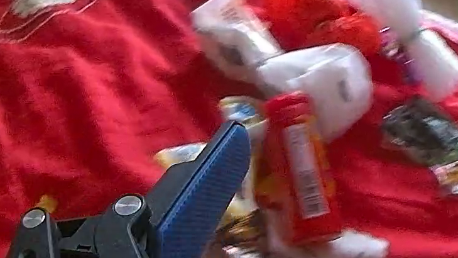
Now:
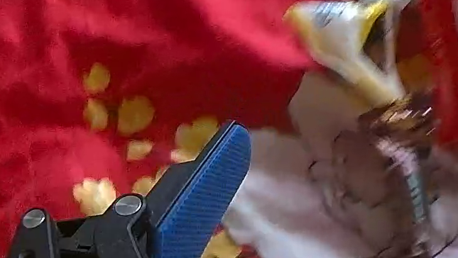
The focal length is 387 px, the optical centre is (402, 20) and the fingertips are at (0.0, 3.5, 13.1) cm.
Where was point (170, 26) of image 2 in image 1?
[89, 163]
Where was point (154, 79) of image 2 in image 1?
[83, 206]
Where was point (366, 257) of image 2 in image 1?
out of view
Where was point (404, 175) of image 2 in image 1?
out of view
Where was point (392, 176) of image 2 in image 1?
out of view
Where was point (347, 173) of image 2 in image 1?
out of view
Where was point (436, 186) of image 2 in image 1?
out of view
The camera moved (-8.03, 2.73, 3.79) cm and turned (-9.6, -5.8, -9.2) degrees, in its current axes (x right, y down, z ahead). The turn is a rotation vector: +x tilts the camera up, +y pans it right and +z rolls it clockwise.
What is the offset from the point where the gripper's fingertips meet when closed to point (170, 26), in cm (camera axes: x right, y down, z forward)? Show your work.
Same point in image 1: (89, 163)
Lens distortion: too large to triangulate
Depth by eye ≈ 18.2 cm
Right of the camera ≈ -12.5 cm
Down from the camera ≈ 0.3 cm
Offset = (right, down, depth) − fingertips = (-12.5, 0.3, 18.2) − (0.0, 3.5, 13.1) = (-12.5, -3.2, 5.1) cm
Between the fingers? no
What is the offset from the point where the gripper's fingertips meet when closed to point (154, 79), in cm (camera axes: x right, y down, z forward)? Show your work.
Same point in image 1: (83, 206)
Lens distortion: too large to triangulate
Depth by eye ≈ 16.7 cm
Right of the camera ≈ -12.7 cm
Down from the camera ≈ 3.0 cm
Offset = (right, down, depth) − fingertips = (-12.7, 3.0, 16.7) − (0.0, 3.5, 13.1) = (-12.7, -0.5, 3.6) cm
Between the fingers? no
